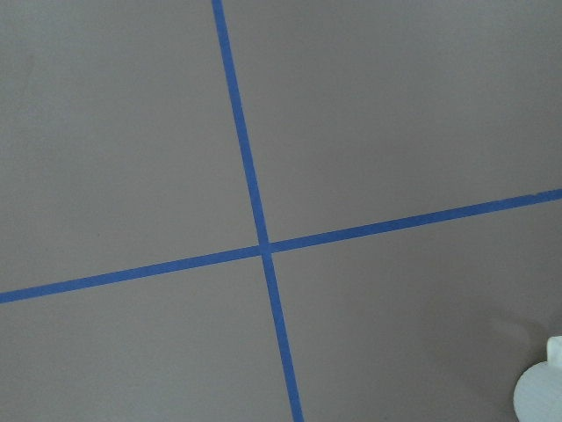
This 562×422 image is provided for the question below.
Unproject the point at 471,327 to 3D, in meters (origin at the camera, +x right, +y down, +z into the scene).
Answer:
(0.188, 0.113, 0.403)

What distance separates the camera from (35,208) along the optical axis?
1.342ft

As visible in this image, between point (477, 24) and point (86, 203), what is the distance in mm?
429

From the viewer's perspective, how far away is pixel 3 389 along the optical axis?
40.8 centimetres

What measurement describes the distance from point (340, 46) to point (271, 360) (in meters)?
0.319

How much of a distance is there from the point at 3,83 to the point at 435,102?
435mm

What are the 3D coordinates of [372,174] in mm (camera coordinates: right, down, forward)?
(91, -39, 405)

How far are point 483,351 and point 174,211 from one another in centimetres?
33.6

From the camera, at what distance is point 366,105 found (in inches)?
15.97

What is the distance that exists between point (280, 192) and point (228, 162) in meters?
0.060

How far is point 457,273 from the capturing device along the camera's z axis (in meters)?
0.404

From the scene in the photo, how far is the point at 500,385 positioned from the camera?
402mm

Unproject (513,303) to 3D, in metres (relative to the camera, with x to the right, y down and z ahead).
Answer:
(0.229, 0.089, 0.403)

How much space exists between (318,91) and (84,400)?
1.267ft

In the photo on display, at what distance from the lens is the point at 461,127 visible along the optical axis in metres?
0.405

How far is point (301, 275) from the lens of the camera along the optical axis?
40.5 cm

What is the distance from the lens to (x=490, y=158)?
0.404 m

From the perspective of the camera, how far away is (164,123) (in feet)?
1.338
